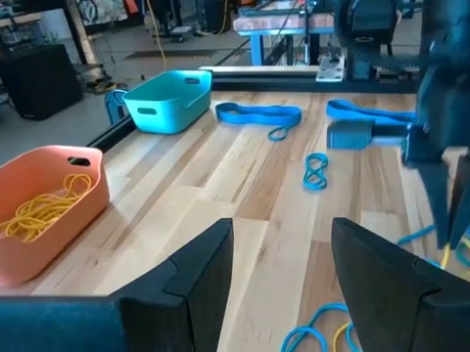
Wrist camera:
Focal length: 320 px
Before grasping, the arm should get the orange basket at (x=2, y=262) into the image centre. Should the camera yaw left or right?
left
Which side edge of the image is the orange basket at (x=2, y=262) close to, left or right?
left
